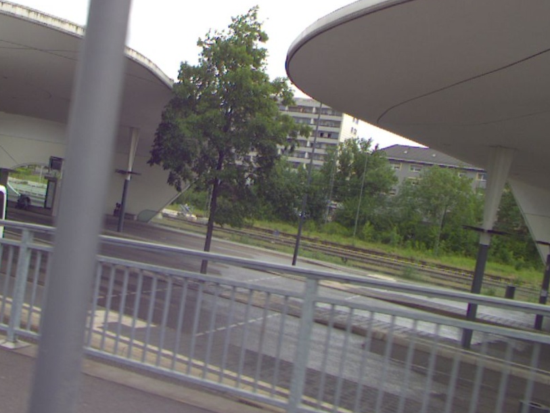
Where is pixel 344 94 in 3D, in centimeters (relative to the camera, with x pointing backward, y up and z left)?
(-1950, 305, -186)

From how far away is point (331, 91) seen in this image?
65.2 ft

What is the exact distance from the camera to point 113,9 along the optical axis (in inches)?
78.2

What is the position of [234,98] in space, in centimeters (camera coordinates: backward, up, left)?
(-2504, 388, 158)

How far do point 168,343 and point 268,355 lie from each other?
293cm

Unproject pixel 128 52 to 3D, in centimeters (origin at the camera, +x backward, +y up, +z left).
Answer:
(-206, 47, 47)

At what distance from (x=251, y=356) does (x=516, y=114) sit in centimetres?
932

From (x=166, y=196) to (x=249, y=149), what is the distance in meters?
28.7

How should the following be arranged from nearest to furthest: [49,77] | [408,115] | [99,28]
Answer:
[99,28], [408,115], [49,77]

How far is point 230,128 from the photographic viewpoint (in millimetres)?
26347

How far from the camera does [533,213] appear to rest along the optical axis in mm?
42744

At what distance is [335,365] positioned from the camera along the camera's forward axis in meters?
18.0

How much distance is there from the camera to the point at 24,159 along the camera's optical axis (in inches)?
2310

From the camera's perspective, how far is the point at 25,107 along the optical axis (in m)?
37.8

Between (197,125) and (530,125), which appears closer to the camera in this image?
(530,125)

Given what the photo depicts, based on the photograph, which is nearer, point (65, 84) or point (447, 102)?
point (447, 102)

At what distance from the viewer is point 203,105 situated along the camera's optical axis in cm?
2550

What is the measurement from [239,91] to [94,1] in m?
23.6

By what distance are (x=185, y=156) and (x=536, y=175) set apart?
1562 cm

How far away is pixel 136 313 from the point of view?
4.87 meters

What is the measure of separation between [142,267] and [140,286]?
140 millimetres

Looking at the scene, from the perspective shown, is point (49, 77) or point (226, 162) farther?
point (226, 162)

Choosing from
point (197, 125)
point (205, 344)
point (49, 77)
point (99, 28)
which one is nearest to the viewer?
point (99, 28)
